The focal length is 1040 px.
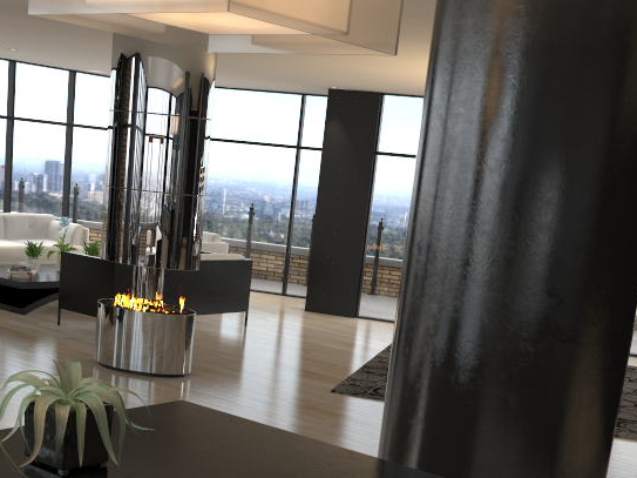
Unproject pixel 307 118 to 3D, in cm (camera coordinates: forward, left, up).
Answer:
(1455, 16, 160)

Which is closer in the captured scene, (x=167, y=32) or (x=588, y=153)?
(x=167, y=32)

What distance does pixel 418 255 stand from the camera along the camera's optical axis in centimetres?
375

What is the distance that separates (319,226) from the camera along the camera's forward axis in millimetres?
13218

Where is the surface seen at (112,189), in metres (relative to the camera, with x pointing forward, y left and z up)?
(8.47, 1.67, 0.39)

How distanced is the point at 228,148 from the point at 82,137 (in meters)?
2.01

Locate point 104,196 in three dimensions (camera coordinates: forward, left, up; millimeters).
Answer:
(8575, 1748, 343)

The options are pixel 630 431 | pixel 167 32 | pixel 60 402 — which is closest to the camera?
pixel 60 402

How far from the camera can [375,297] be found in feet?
43.3

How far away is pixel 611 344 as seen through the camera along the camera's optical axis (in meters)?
3.75

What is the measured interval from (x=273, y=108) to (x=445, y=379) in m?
11.3

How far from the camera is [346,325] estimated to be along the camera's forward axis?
12.4 m

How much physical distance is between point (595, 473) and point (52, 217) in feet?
36.3

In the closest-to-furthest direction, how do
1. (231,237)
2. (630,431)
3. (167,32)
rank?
(167,32)
(630,431)
(231,237)

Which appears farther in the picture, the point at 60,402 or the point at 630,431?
the point at 630,431

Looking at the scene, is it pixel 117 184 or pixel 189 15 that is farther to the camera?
pixel 117 184

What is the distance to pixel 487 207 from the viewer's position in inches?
142

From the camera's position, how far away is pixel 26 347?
9.08 meters

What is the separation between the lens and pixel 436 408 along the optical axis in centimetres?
369

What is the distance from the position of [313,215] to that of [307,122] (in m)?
1.24

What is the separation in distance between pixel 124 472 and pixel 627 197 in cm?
212

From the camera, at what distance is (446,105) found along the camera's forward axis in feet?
12.1

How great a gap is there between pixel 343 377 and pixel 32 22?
4.01 metres
